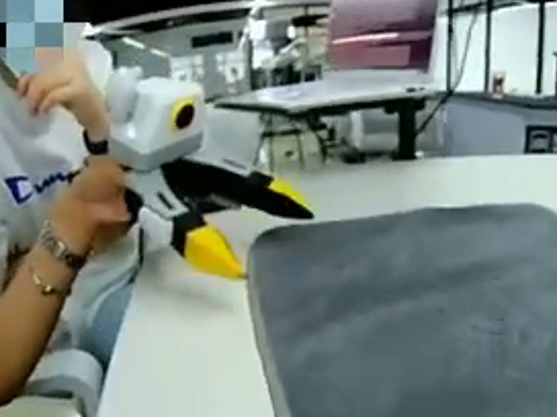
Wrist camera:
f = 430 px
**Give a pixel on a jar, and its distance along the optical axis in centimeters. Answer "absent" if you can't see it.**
absent

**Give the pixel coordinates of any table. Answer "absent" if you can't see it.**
(x=179, y=377)

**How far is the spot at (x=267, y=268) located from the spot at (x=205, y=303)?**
roughly 6.0 cm

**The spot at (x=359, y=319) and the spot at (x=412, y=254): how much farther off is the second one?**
roughly 8.3 cm

